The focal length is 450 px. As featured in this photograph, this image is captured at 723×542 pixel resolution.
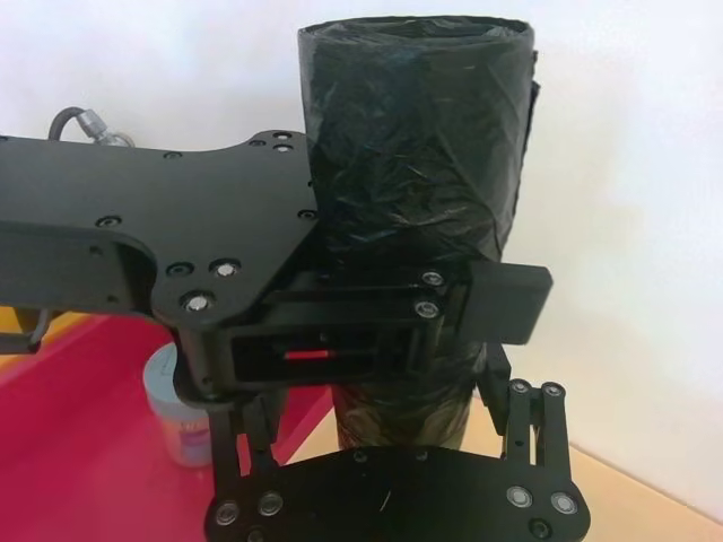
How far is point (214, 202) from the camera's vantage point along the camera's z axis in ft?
0.332

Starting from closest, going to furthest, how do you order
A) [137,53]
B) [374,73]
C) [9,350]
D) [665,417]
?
[374,73], [9,350], [665,417], [137,53]

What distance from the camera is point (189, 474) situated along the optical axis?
29.6cm

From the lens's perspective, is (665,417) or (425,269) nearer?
(425,269)

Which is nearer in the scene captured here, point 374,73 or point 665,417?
point 374,73

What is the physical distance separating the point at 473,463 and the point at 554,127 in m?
0.153

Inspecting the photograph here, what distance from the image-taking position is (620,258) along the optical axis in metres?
0.207

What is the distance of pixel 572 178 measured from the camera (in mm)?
203

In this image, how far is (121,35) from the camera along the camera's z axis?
0.304 metres

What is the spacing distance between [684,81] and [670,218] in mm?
55

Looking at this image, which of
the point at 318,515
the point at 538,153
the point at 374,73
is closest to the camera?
the point at 374,73

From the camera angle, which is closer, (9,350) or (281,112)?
(9,350)

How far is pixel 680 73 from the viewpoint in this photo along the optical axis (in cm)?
16.3

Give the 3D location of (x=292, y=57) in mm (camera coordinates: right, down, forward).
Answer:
(-40, -119, 245)

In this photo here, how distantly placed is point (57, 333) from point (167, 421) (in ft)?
0.332

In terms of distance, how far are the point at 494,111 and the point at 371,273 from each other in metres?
0.042

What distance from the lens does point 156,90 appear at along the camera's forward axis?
0.317 meters

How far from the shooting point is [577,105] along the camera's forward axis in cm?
18.7

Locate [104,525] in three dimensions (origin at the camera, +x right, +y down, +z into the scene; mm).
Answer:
(-158, 156, 269)

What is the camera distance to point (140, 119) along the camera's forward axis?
34.1 cm

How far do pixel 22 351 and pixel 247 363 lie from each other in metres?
0.103

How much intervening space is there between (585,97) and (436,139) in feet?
0.452

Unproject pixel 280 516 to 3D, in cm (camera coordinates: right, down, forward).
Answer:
(-1.8, 5.5, 9.8)
